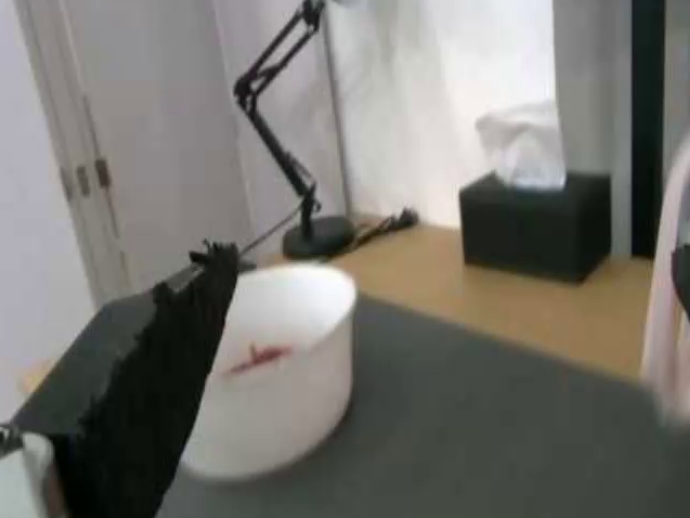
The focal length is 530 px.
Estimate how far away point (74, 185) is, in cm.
103.7
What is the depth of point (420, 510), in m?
0.46
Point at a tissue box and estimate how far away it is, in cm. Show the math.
Location: (537, 233)
Edge pixels: (463, 227), (610, 227)
Apparent size = 610 - 463 = 147 px
Physical size ~ 22.4 cm
Distance from the camera = focal length * physical size / apparent size = 530 * 22.4 / 147 = 80.8 cm
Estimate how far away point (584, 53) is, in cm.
88.3
